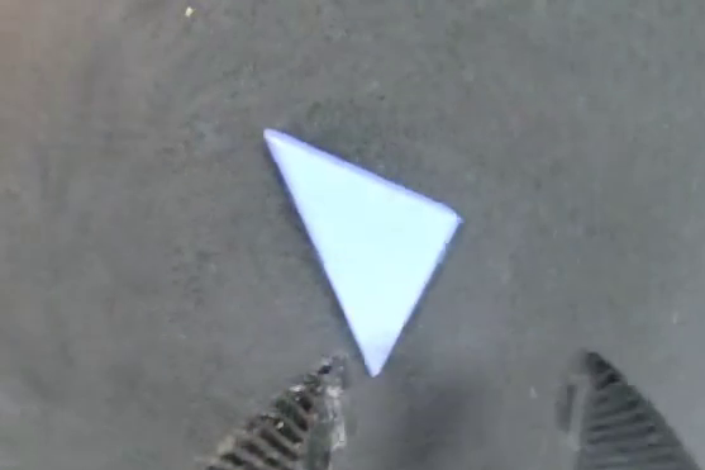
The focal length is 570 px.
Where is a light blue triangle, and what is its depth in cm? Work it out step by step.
Location: (381, 235)
Endpoints: (319, 254), (435, 202)
Apparent size = √((435 - 319)² + (254 - 202)²) = 127 px
Real size ≈ 3.3 cm
Depth = focal length · real size / apparent size = 570 · 3.3 / 127 = 14.8 cm
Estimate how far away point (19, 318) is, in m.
0.138
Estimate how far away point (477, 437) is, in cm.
19.0
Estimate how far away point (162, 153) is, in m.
0.129
